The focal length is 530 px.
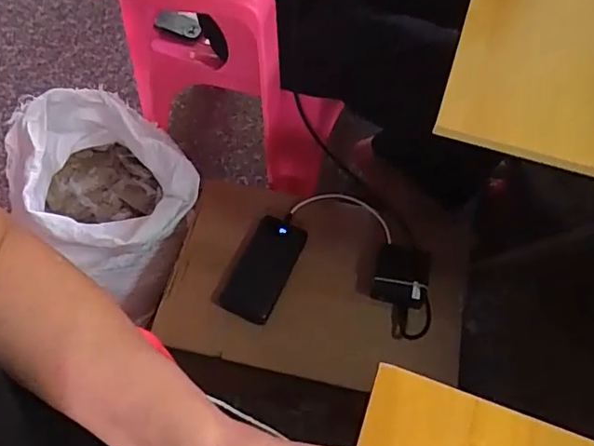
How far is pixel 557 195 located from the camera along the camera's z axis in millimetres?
878

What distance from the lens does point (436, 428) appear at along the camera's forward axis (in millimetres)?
382

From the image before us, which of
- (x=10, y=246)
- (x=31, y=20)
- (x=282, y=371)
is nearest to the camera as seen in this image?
(x=10, y=246)

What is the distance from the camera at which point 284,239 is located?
2.627 ft

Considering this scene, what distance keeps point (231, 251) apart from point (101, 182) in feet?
1.155

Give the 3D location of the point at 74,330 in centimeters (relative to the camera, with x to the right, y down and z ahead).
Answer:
(-13.2, 6.3, 30.7)

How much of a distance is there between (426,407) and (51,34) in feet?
4.273

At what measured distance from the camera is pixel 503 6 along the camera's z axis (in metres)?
0.559

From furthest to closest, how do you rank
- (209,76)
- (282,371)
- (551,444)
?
(209,76), (282,371), (551,444)

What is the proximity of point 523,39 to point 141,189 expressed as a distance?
2.276 ft

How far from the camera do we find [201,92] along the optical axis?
3.988 feet

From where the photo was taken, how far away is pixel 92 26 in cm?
130.2

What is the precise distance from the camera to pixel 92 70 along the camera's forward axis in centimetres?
122.5

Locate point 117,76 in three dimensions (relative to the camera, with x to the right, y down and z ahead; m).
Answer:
(-0.427, -0.348, 1.227)

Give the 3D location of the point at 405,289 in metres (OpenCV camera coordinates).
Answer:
(0.149, 0.092, 0.762)

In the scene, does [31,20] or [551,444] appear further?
[31,20]

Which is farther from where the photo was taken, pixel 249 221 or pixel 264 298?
pixel 249 221

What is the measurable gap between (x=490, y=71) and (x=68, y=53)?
1.087 m

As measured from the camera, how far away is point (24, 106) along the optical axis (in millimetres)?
792

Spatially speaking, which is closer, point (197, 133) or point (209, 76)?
point (209, 76)

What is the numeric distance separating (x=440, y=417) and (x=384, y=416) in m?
0.039

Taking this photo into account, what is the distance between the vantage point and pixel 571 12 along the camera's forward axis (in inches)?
22.78

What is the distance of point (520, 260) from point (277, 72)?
1.667 ft
